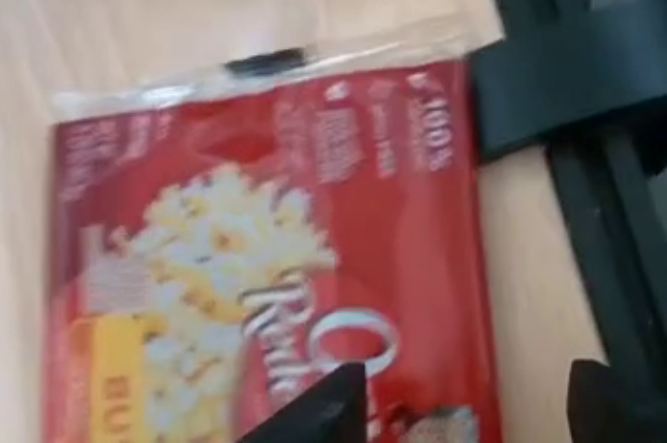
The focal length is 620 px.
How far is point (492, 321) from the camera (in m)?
0.14
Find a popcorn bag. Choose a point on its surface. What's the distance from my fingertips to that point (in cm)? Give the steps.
Where the fingertips would meet: pixel (473, 394), depth ≈ 11.0 cm
Popcorn bag: pixel (268, 258), depth ≈ 13.5 cm
Ahead = object depth - fingertip depth = 13.5 - 11.0 = 2.5 cm
Right of the fingertips ≈ -4.2 cm
Down from the fingertips ≈ -2.5 cm
Straight-line distance = sqrt(ahead^2 + right^2 + down^2) = sqrt(2.5^2 + (-4.2)^2 + (-2.5)^2) = 5.5 cm
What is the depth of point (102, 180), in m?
0.14
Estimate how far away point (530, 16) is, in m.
0.15
